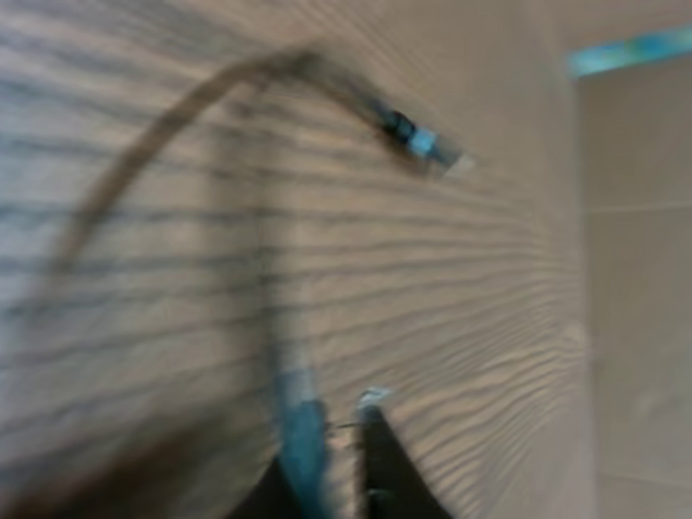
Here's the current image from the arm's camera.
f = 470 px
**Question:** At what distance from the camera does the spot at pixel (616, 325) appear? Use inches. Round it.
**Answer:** ~26 in

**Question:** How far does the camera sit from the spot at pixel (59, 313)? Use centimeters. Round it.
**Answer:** ~8 cm

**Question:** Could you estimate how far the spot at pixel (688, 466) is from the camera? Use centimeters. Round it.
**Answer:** ~62 cm

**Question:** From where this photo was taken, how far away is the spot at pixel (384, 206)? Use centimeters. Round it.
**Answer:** ~17 cm

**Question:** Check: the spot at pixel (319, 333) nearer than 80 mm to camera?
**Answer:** no

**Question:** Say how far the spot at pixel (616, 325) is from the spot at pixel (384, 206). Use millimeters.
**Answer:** ~633 mm

